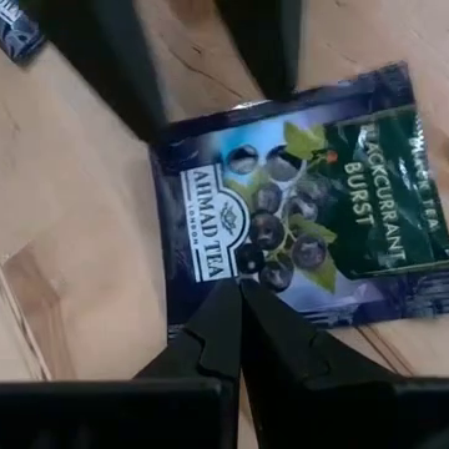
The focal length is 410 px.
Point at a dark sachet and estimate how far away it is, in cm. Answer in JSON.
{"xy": [299, 205], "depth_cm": 10.8}
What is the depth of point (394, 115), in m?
0.11
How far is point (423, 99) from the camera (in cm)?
10.9
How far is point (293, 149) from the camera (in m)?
0.11
